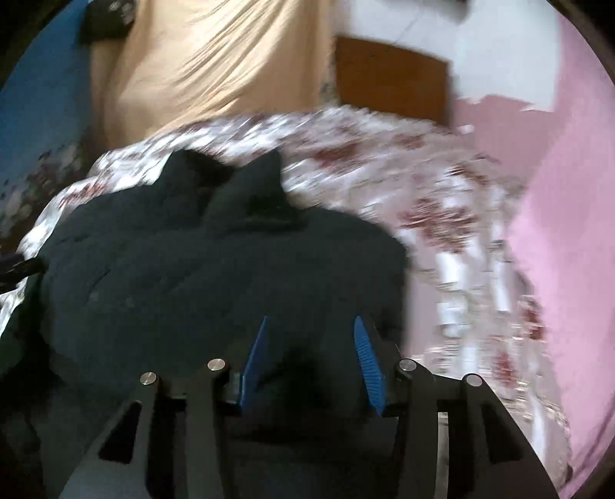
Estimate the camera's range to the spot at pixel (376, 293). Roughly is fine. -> approx. 21 cm
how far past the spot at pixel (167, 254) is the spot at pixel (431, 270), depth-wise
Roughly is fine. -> approx. 5 cm
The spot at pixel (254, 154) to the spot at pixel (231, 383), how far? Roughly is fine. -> approx. 48 cm
